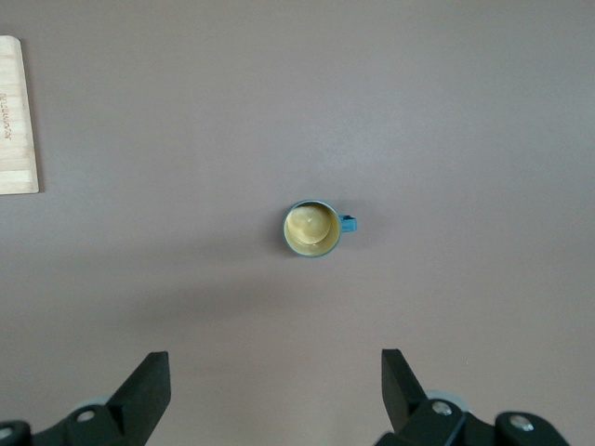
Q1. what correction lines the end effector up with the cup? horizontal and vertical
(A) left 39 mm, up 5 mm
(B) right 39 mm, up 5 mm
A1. B

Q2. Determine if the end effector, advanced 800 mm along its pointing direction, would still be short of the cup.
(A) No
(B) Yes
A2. A

